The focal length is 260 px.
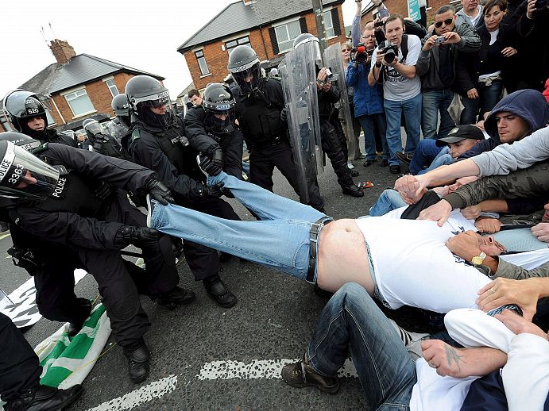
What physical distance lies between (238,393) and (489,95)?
13.8ft

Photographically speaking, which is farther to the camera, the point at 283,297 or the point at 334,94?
the point at 334,94

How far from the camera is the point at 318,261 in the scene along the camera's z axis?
153 centimetres

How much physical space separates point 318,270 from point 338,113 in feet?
9.81

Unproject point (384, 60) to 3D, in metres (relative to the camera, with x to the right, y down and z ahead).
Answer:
(1.29, -1.70, 3.15)

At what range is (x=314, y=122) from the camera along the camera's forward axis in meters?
3.06

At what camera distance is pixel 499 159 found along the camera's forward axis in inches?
65.5

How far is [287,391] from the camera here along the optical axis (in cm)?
143

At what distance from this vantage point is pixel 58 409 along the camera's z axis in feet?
5.01

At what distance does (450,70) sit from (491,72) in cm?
52

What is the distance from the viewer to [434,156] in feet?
9.27

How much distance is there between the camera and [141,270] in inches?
85.6

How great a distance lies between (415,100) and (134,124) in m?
3.24

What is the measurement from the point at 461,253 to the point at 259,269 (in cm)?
155

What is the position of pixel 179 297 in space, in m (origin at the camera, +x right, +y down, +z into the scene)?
(-0.81, 0.78, 2.19)

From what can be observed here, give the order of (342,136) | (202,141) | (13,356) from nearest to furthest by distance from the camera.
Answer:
(13,356) < (202,141) < (342,136)

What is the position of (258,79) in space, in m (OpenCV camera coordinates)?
(-0.17, -1.31, 2.72)

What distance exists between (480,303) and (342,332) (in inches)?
22.8

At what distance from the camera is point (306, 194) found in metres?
2.96

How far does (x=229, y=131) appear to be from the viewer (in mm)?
2544

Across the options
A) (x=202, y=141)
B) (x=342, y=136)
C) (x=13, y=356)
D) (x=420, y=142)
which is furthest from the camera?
(x=342, y=136)

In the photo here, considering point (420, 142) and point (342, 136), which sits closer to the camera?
point (420, 142)
